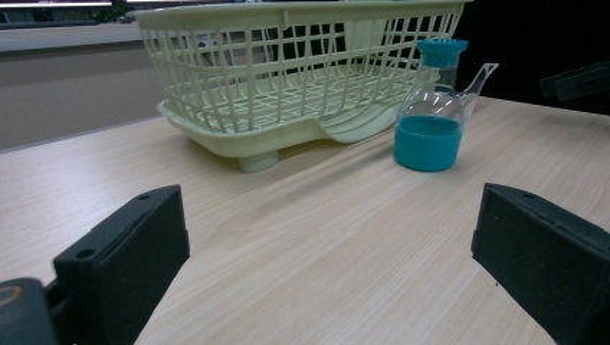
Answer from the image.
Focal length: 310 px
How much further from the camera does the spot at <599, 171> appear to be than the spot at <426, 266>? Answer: 11.0 cm.
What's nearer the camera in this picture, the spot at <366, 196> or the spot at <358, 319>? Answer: The spot at <358, 319>.
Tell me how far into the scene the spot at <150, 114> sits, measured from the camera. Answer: 157.3 cm.
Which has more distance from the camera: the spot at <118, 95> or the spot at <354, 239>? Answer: The spot at <118, 95>.
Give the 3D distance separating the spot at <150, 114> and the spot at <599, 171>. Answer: 168.4 cm.
